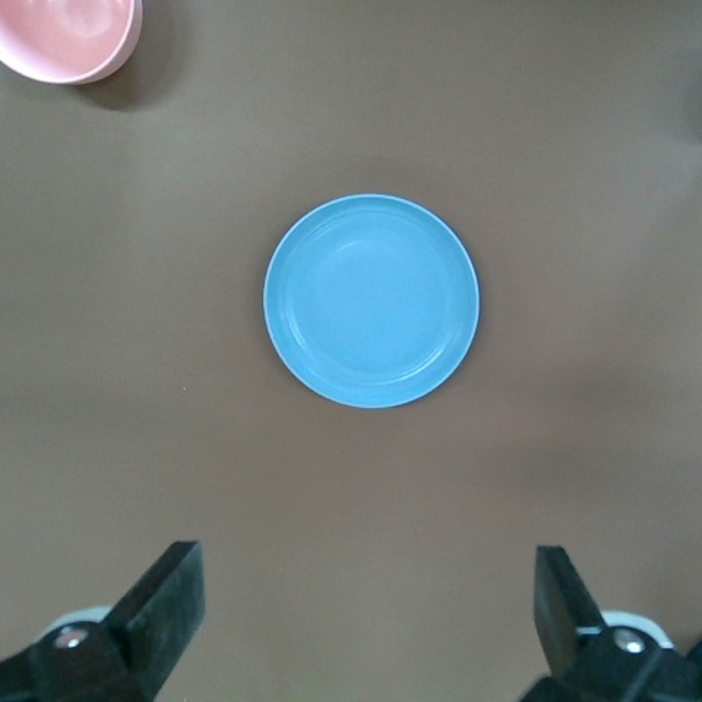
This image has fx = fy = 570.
Query: What forward distance along the gripper's axis separates the fingertips from the round mid-blue plate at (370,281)?
A. 556 mm B. 268 mm C. 800 mm D. 386 mm
Result: D
Query: What up/down adjustment of the end effector, in its own frame, centers it on the round mid-blue plate?
A. 84 mm down B. 84 mm up
Result: B
Query: Which way should I jog the tool to line it up with the round mid-blue plate, left or right?
A. right B. left
Result: B
